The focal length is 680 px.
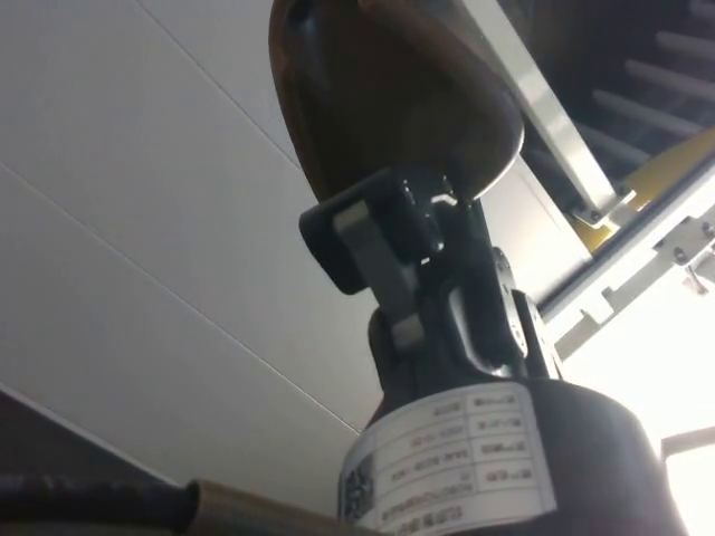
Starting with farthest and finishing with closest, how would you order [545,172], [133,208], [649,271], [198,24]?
1. [545,172]
2. [649,271]
3. [133,208]
4. [198,24]

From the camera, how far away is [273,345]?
1460mm

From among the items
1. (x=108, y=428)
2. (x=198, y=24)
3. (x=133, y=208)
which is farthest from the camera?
(x=108, y=428)

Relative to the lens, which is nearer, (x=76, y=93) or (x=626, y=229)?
(x=76, y=93)

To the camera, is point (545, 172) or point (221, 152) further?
point (545, 172)

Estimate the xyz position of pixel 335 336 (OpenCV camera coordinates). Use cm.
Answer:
(-5.3, 12.5, 149.8)

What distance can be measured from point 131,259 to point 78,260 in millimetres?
85

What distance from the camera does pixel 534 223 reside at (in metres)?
1.532

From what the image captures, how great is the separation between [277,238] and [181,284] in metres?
0.201

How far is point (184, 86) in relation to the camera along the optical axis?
1035mm

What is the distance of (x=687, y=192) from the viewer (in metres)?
1.650

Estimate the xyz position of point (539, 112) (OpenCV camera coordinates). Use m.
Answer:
(0.521, -0.488, 1.985)

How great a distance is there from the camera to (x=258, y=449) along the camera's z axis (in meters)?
1.660

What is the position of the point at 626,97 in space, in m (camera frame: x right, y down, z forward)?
(1.000, -0.684, 2.570)

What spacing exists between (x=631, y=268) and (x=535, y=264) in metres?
0.294

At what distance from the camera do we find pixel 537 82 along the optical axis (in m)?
1.921

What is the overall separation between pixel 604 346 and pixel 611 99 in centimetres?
113.1

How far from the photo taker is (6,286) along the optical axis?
1.152 m

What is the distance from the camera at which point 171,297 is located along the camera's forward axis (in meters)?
1.282

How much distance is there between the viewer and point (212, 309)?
1346 mm

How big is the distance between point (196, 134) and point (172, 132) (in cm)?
3.6

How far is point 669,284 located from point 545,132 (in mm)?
584

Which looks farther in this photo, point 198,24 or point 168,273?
point 168,273
